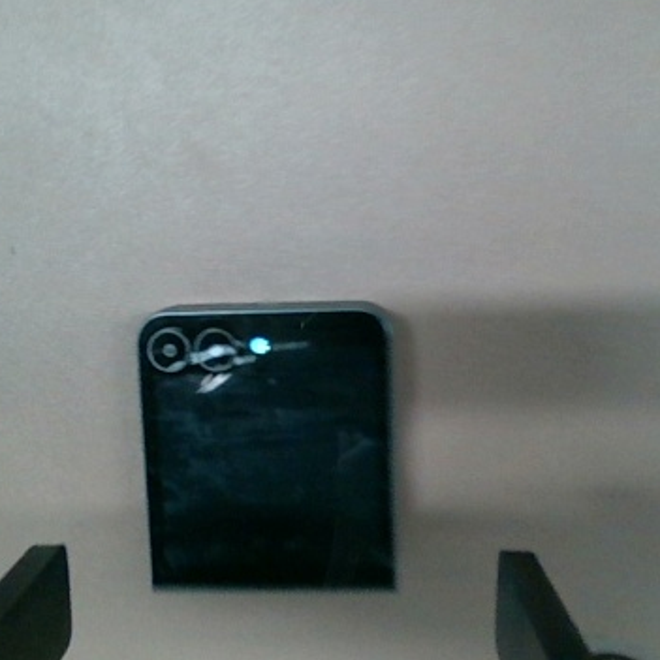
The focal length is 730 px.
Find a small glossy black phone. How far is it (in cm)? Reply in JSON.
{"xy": [264, 395], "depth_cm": 19.9}
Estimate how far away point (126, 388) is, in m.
0.218
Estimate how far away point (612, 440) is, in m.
0.210
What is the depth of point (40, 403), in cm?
22.0
